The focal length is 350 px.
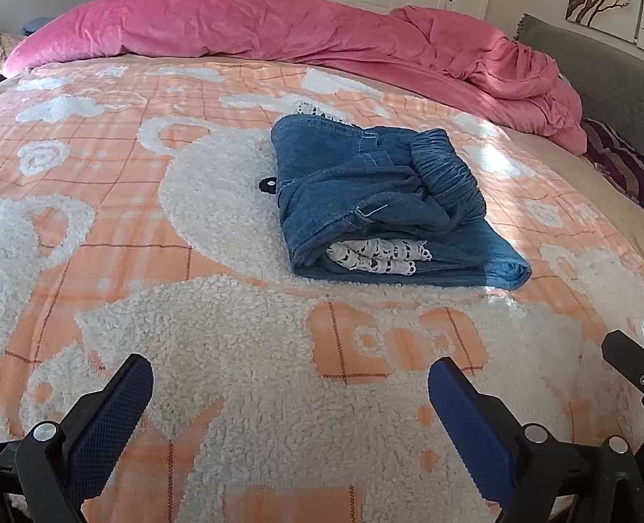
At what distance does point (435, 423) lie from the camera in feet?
0.485

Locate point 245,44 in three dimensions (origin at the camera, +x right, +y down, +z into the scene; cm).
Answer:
(-17.3, -53.1, 70.4)

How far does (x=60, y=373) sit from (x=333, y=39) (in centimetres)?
88.0

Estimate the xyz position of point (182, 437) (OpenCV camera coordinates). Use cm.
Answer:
(-5.7, 7.4, 12.1)

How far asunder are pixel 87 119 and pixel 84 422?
0.388 metres

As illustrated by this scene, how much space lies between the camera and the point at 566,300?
0.788 ft

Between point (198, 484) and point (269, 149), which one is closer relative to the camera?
point (198, 484)

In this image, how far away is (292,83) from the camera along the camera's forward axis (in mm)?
535

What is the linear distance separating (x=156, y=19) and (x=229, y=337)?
2.752 ft

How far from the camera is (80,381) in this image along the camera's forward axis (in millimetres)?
121

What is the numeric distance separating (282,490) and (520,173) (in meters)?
0.519

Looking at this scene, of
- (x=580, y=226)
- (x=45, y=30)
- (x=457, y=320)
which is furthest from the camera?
(x=45, y=30)

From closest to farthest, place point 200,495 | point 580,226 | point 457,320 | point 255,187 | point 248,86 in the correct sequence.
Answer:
point 200,495
point 457,320
point 255,187
point 580,226
point 248,86

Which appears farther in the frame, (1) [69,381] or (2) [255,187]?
(2) [255,187]

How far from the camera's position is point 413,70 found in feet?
2.474

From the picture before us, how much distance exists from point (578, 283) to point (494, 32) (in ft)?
3.217

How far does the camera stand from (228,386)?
0.463 feet

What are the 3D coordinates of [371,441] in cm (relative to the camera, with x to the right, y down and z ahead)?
(2.4, 8.0, 13.8)

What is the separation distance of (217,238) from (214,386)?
0.329 feet

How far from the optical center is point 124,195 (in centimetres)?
22.2

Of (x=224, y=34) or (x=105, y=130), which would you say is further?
(x=224, y=34)

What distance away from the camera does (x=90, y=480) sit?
0.055 meters

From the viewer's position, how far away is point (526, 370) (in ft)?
0.589
